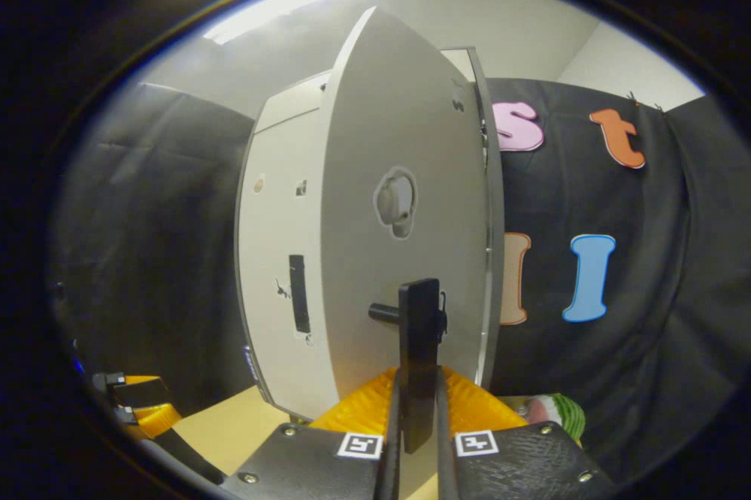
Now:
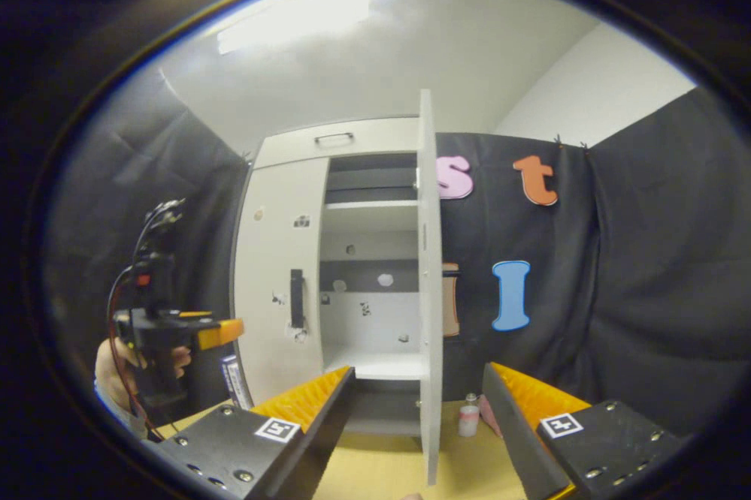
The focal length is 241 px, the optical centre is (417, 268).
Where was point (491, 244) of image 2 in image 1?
[570, 211]
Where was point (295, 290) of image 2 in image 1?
[296, 282]
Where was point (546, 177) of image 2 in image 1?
[629, 135]
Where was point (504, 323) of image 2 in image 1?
[577, 312]
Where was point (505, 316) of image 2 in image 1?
[579, 304]
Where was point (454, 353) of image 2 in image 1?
[511, 346]
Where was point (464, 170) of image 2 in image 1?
[530, 118]
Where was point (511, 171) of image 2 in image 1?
[589, 123]
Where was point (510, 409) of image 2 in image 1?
on the gripper
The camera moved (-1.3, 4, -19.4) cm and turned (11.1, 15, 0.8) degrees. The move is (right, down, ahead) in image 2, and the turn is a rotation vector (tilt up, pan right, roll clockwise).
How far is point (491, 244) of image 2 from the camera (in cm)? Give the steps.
In image 1: (570, 211)
Lens distortion: too large to triangulate
Depth by eye ≈ 90.0 cm
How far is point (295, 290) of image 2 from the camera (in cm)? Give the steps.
In image 1: (296, 282)
Lens distortion: too large to triangulate
Depth by eye ≈ 47.2 cm
